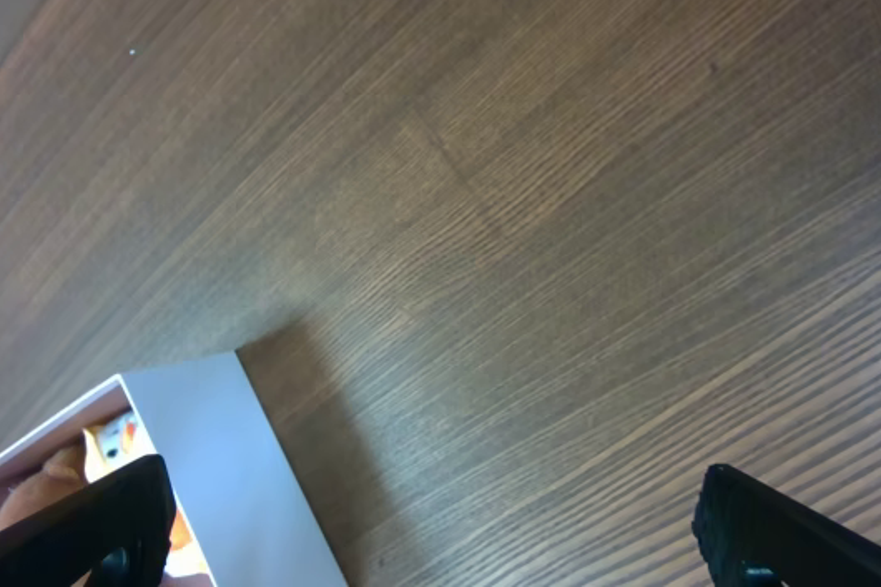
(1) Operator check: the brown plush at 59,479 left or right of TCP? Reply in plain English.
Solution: For the brown plush at 59,479, it's left.
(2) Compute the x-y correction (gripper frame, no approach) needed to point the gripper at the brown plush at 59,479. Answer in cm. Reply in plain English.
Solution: Move 25.0 cm left and 18.6 cm down.
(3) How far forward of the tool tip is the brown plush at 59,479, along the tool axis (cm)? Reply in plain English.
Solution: About 18.8 cm.
